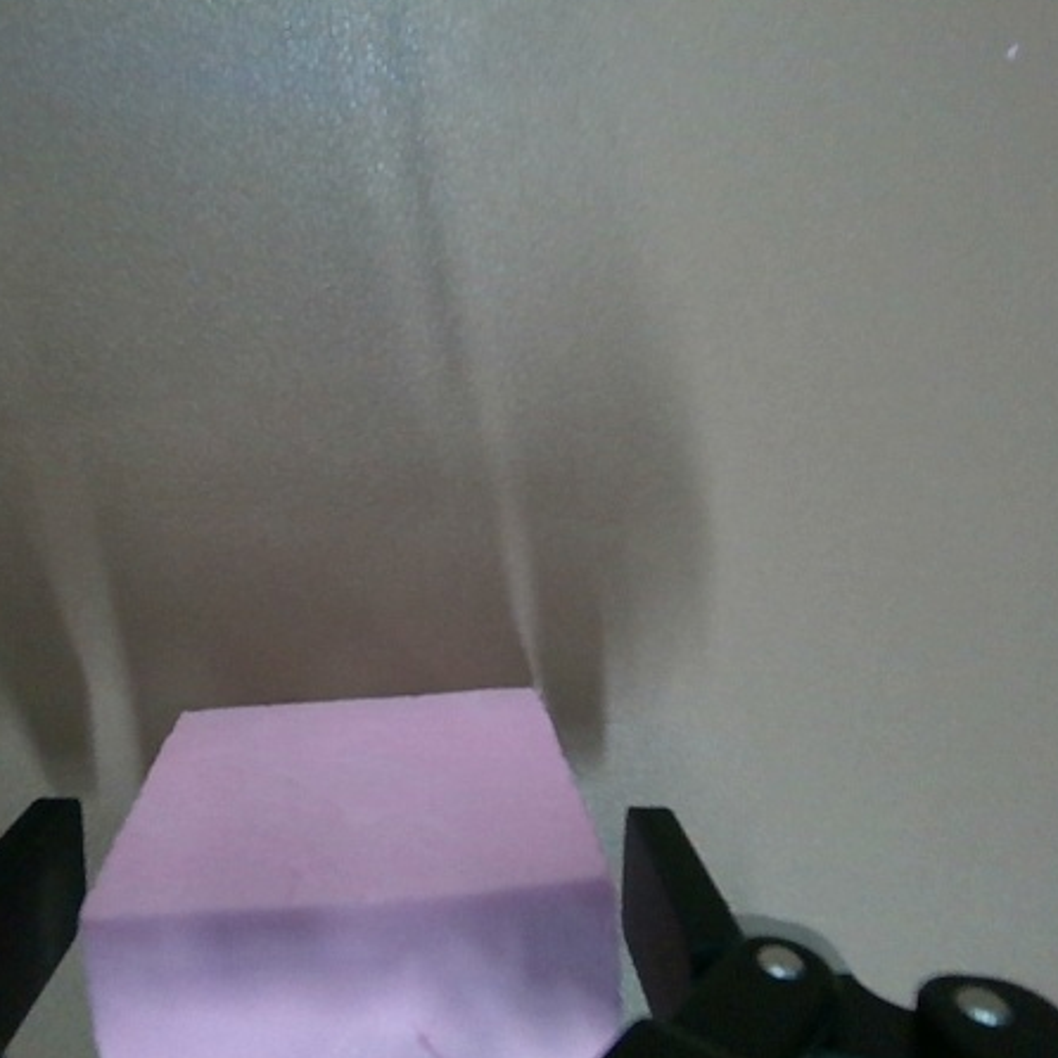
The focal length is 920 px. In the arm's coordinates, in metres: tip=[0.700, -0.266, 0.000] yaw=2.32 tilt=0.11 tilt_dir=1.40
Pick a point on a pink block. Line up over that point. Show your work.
Pink block: pixel (352, 864)
Going straight down, the gripper lands at: (355, 838)
Error right in the picture ≈ 0.000 m
Error up in the picture ≈ 0.027 m (measured parallel to the ground, though from here the point appears below the landing spot)
Picture right, in the arm's axes = (cos(yaw), sin(yaw)) = (cos(2.32), sin(2.32)) = (-0.681, 0.732)
Picture up, in the arm's axes = (-sin(yaw), cos(yaw)) = (-0.732, -0.681)
Move = error right × picture right + error up × picture up = 0.000 × (-0.681, 0.732) + 0.027 × (-0.732, -0.681) = (-0.020, -0.018) m
Goal = tip + move = (0.700, -0.266) + (-0.020, -0.018) = (0.680, -0.284) m
Distance to move = √((-0.020)² + (-0.018)²) = 0.027 m
Lined up before moving (within 0.02 m)? 0.027 ≥ 0.02, so no
